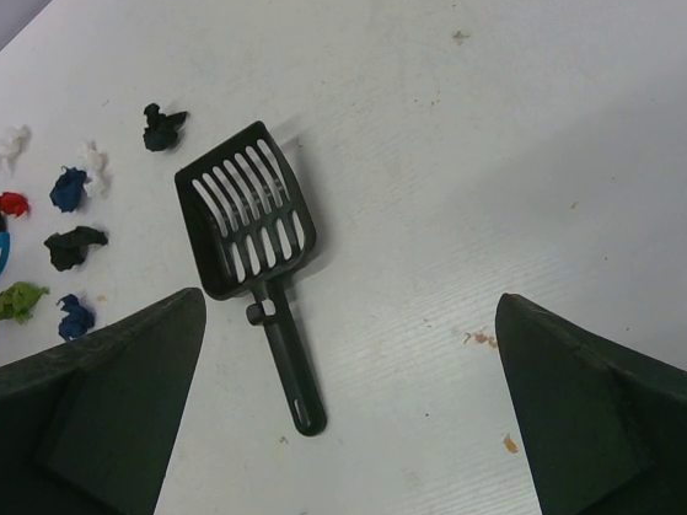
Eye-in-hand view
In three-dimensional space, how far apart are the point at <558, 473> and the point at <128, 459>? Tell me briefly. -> ~9.2cm
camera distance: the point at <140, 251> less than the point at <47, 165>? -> yes
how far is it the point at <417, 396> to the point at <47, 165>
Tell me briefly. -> Best guess: 49.4cm.
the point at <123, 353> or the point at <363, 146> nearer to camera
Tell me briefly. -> The point at <123, 353>, it seems.
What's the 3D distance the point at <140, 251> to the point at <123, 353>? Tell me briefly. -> roughly 38.6cm
